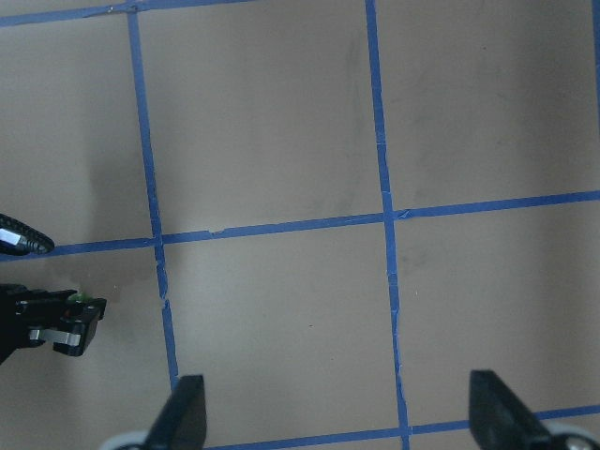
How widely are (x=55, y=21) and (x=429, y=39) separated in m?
0.379

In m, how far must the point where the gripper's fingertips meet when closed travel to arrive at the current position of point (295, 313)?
0.310

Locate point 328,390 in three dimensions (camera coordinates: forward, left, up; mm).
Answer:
(477, -30, -180)

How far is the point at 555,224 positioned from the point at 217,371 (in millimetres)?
397

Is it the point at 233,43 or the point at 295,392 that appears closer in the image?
the point at 233,43

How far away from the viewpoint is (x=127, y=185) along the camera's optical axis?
451 mm

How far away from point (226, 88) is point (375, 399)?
0.369m

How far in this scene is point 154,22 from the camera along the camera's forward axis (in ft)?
1.435

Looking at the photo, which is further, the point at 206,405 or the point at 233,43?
the point at 206,405

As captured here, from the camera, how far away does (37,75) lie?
439 millimetres

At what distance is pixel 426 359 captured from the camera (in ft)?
1.562

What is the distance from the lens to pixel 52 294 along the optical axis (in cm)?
40.1

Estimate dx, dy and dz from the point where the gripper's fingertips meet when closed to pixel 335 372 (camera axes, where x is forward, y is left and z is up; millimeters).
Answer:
(315, -25, -102)

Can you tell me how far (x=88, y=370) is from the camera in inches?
18.40

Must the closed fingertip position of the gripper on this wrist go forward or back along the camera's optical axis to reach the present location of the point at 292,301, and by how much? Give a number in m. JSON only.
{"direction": "forward", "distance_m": 0.306}

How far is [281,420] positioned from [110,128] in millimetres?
360

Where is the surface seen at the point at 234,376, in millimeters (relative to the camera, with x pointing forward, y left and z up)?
(473, 72, -163)

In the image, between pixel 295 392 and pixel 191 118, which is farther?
pixel 295 392

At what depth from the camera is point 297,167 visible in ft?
1.490

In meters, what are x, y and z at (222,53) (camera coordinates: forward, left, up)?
(0.442, 0.080, 0.175)

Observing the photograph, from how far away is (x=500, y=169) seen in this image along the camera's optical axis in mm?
459

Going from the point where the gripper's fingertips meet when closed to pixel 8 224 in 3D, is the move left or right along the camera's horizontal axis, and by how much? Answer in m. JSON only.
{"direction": "left", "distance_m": 0.225}

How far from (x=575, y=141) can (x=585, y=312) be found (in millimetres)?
187

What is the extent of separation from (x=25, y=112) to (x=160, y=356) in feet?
0.946

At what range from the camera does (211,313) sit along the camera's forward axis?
46.5 cm
